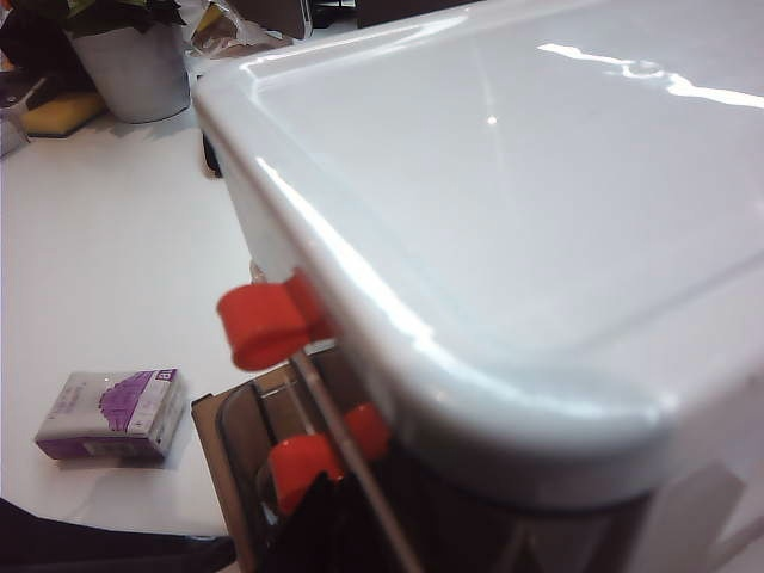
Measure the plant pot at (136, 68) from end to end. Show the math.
Actual span ≈ 13.7 cm
Edge pixels: (123, 29), (142, 122)
Apparent span = √((142 - 123)² + (122 - 29)²) = 95 px
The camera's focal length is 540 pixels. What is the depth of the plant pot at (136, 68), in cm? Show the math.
Depth = focal length · actual span / apparent span = 540 · 13.7 / 95 = 77.9 cm
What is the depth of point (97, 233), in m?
0.574
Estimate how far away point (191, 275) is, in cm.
49.9
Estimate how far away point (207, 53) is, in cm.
106.4
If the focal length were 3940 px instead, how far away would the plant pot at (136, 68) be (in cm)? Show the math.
Depth = focal length · actual span / apparent span = 3940 · 13.7 / 95 = 568.2 cm
